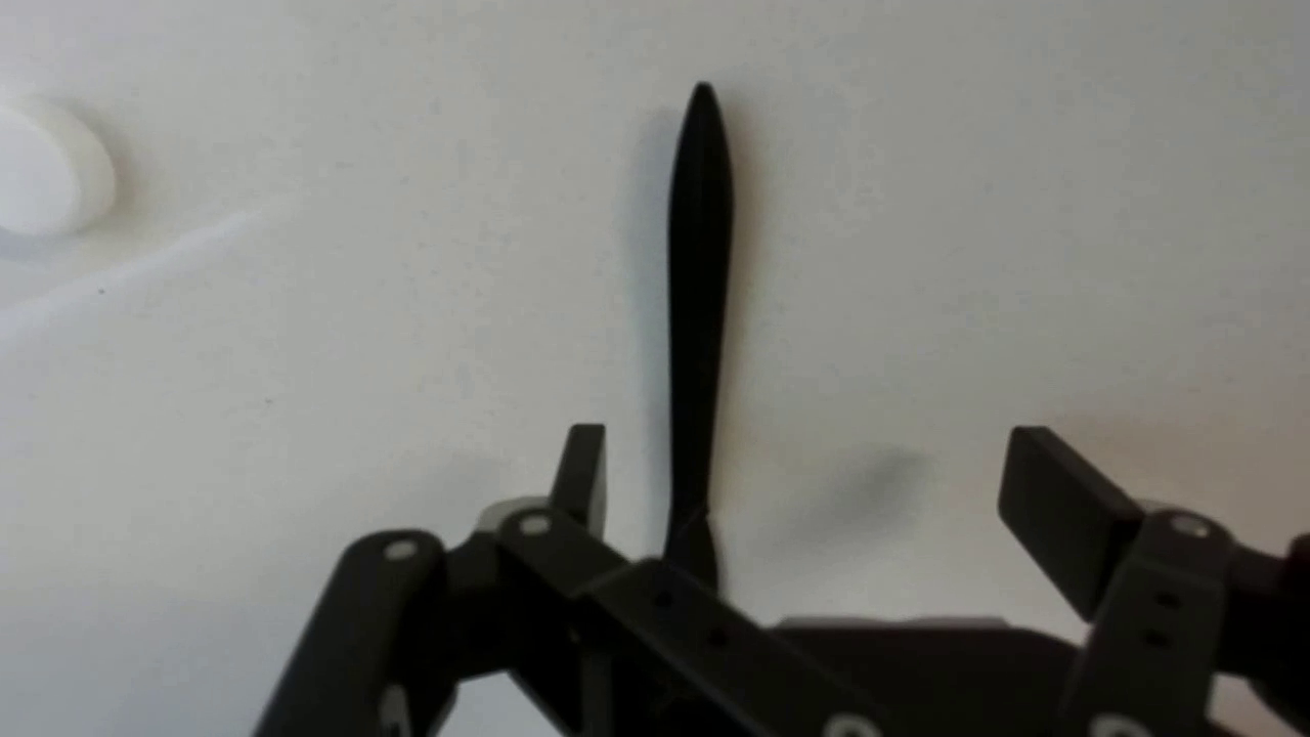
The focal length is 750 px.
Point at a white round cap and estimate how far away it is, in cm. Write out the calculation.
Location: (45, 169)
Edges: (58, 103), (58, 235)
Span in the image = 235 - 103 = 132 px
Actual span ≈ 2.7 cm
Depth = focal length * actual span / span in the image = 750 * 2.7 / 132 = 15.3 cm
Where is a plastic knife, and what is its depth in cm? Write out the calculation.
Location: (700, 287)
Edges: (668, 335), (723, 336)
Span in the image = sqrt((723 - 668)^2 + (336 - 335)^2) = 55 px
Actual span ≈ 1.2 cm
Depth = focal length * actual span / span in the image = 750 * 1.2 / 55 = 16.4 cm
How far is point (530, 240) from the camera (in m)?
0.160
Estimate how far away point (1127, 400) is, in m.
0.167
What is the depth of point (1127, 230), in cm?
15.2
